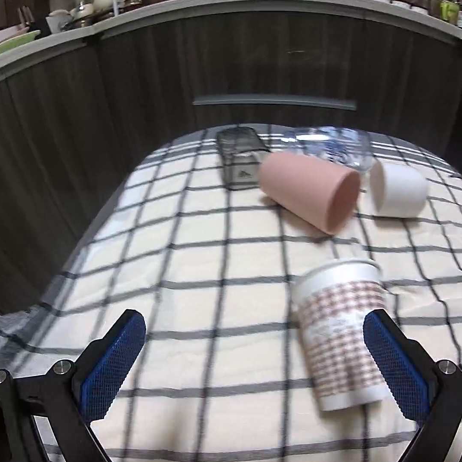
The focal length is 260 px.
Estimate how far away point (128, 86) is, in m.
0.82
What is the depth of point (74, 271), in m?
0.25
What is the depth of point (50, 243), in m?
0.69
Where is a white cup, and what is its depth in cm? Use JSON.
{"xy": [399, 188], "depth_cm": 25.7}
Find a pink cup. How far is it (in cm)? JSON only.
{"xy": [318, 190], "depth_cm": 24.6}
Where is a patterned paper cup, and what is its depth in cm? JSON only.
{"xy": [334, 297], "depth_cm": 15.8}
